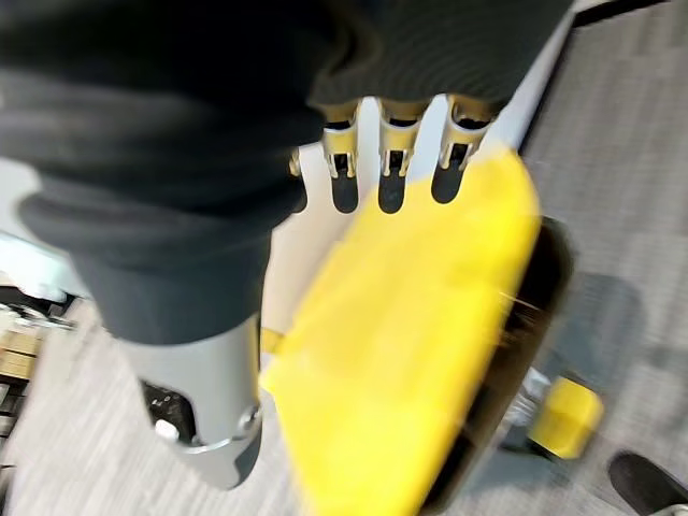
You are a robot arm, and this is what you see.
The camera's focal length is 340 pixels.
1. distance camera the surface at (149, 396)
In centimetres, please.
Around 7.0 centimetres.
2. Of the two, the surface at (599, 159) and the surface at (441, 75), which is closest to the camera?
The nearer one is the surface at (441, 75).
3. More than 100 centimetres between the camera and the surface at (542, 129)?
no
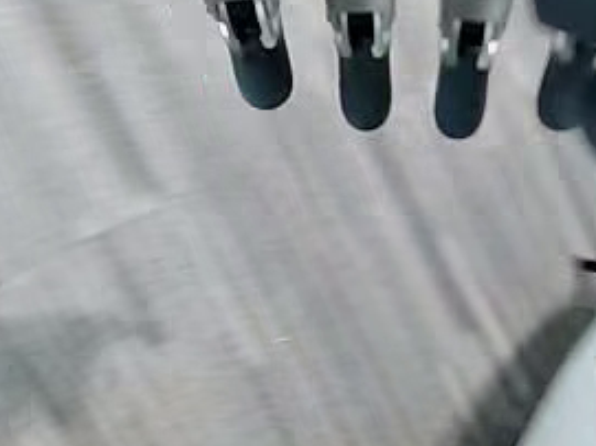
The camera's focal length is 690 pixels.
4. distance camera the surface at (53, 258)
In centimetres, please.
Around 62.6 centimetres.
5. Of the two, the surface at (115, 297) and the surface at (550, 341), which is closest to the camera?
The nearer one is the surface at (115, 297).
6. More than 30 centimetres between the camera and the surface at (368, 53)?
no
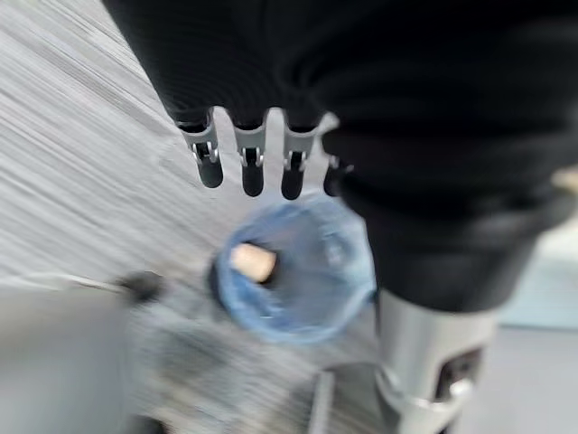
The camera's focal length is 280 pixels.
7. distance camera the surface at (232, 384)
In centimetres, please.
Around 61.9 centimetres.
8. Of the two, the surface at (176, 144) and the surface at (504, 193), which is closest to the camera?
The nearer one is the surface at (504, 193).
9. More than 100 centimetres between the camera and the surface at (13, 162)?
no
